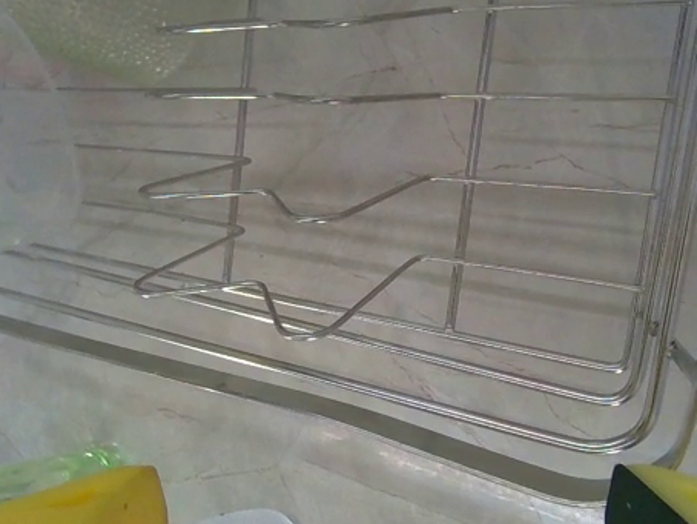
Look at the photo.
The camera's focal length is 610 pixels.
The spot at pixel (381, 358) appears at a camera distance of 27 centimeters.
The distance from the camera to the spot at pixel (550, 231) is 23 centimeters.
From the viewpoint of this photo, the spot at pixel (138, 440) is 35 centimeters away.
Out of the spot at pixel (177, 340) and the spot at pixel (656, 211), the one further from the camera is the spot at pixel (177, 340).
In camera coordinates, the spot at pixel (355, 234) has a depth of 27 centimeters.
